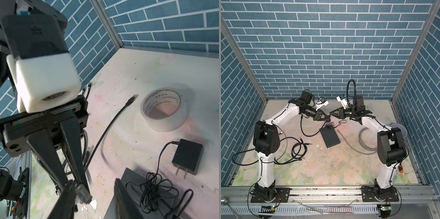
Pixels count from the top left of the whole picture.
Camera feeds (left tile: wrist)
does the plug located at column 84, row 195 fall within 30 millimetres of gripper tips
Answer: Yes.
